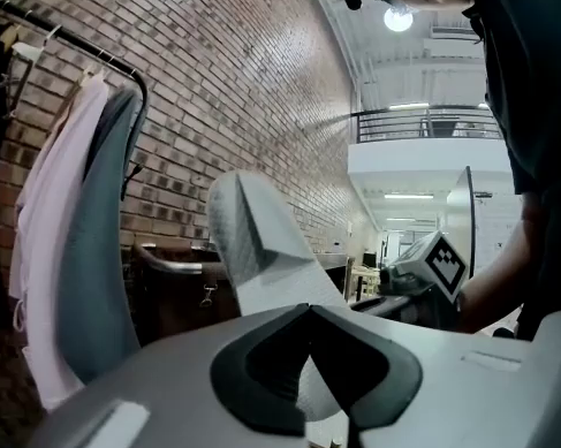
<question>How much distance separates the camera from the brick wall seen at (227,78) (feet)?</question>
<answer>2.7 ft.</answer>
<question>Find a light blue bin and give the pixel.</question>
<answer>Not in the image.</answer>
